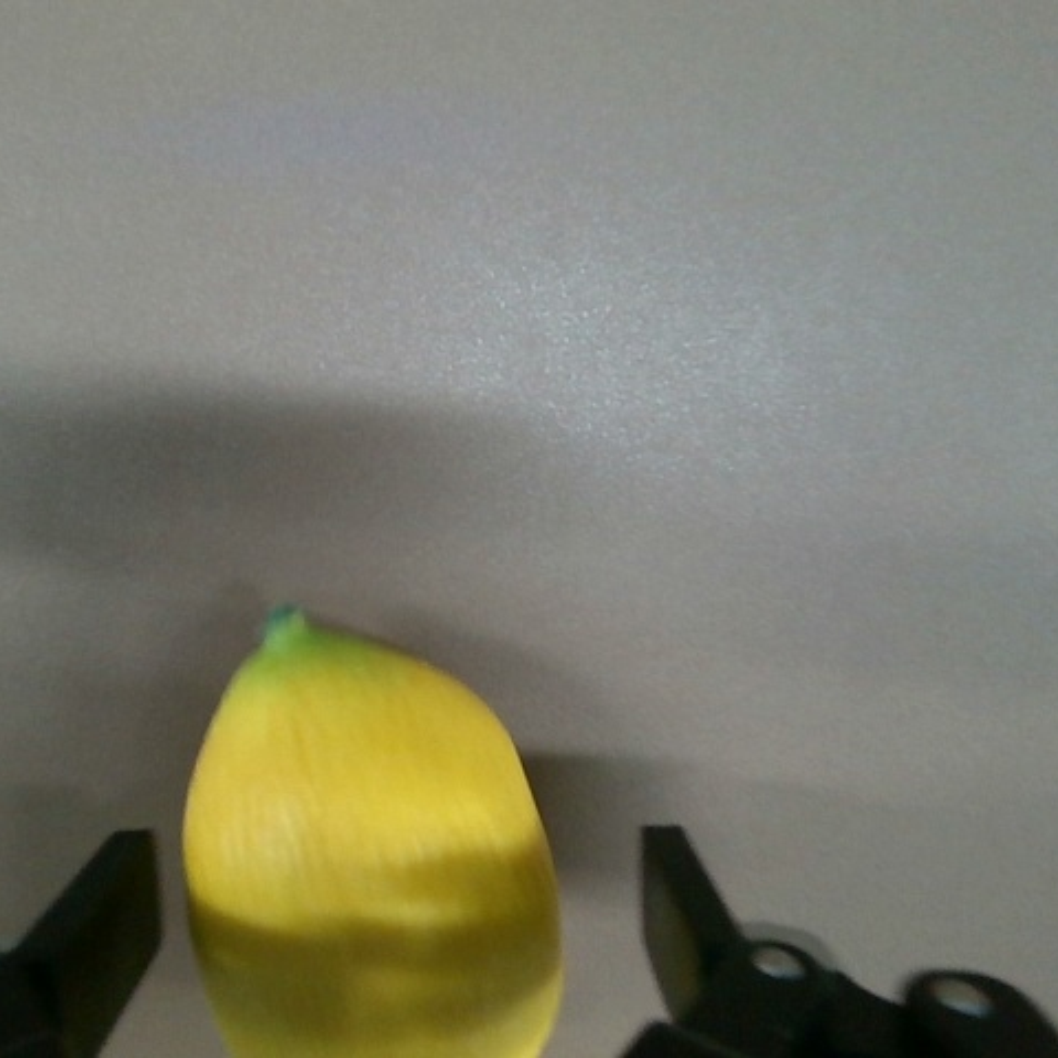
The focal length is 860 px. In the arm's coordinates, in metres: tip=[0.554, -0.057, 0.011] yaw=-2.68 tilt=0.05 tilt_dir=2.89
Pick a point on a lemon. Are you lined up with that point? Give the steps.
Lemon: pixel (371, 860)
Spot straight below the gripper: (401, 843)
Offset right in the image ≈ -0.004 m
Offset up in the image ≈ 0.020 m
Image right, in the arm's axes = (cos(yaw), sin(yaw)) = (cos(-2.68), sin(-2.68)) = (-0.895, -0.445)
Image up, in the arm's axes = (-sin(yaw), cos(yaw)) = (0.445, -0.895)
Move = offset right × image right + offset up × image up = -0.004 × (-0.895, -0.445) + 0.020 × (0.445, -0.895) = (0.012, -0.016) m
Goal = tip + move = (0.554, -0.057) + (0.012, -0.016) = (0.566, -0.073) m
Length of the move = √(0.012² + (-0.016)²) = 0.02000 m
Lined up (within 0.02 m)? 0.02000 ≥ 0.02, so no
